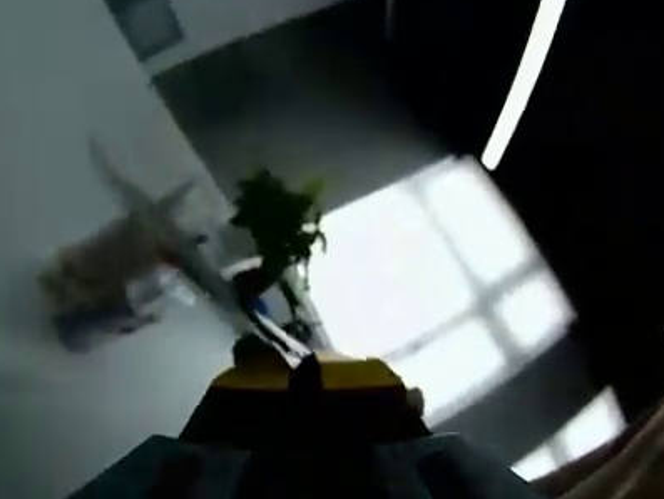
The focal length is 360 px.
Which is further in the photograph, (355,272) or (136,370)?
(355,272)

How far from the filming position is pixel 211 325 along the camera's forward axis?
697mm

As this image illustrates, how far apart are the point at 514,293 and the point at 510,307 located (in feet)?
0.331

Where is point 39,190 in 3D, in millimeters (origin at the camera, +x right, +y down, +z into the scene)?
(-304, -52, 275)

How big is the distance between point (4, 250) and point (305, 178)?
2.549 metres

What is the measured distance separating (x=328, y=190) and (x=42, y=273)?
247.1cm

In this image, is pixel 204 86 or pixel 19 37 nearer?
pixel 19 37

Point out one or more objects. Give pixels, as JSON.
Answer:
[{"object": "thin blurred sheet", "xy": [163, 233]}]

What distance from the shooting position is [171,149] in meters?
0.978

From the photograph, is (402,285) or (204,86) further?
(204,86)

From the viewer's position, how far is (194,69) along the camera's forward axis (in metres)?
2.975

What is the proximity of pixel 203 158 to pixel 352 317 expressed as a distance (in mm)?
1748

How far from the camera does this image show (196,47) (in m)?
2.373

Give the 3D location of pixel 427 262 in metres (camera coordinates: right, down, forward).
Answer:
(0.681, 0.100, 2.482)

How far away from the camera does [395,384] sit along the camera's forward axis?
0.089 meters

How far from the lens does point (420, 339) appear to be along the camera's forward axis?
7.609 ft

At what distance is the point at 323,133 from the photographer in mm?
2787

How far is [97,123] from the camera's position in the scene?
0.482 m
